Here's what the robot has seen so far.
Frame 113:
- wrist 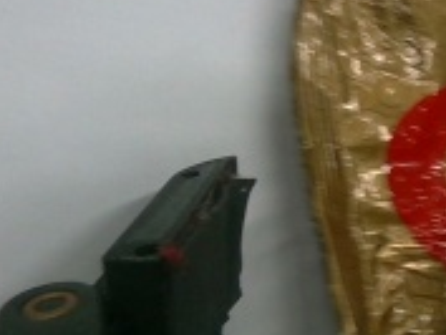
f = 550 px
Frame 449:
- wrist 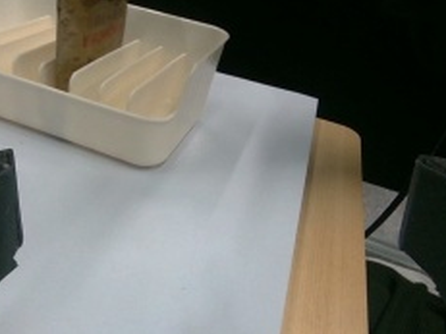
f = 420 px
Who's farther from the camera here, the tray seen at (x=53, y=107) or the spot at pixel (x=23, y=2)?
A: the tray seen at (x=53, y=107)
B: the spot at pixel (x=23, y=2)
B
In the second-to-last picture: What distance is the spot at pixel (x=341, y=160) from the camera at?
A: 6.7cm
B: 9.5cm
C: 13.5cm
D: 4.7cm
B
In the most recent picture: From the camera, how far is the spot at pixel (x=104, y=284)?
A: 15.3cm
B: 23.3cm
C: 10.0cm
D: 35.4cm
B
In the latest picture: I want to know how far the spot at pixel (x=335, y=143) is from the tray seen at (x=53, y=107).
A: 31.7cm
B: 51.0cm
A
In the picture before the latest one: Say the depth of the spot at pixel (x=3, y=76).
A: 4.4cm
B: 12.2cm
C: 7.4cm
B
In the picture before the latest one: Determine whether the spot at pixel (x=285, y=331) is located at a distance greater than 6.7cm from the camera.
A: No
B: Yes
B
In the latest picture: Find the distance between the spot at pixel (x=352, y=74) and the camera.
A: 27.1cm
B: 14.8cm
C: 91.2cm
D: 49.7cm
C
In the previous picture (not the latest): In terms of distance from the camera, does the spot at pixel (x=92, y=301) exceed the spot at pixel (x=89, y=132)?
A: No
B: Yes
A
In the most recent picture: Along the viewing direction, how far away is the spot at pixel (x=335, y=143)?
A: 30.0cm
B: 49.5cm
B
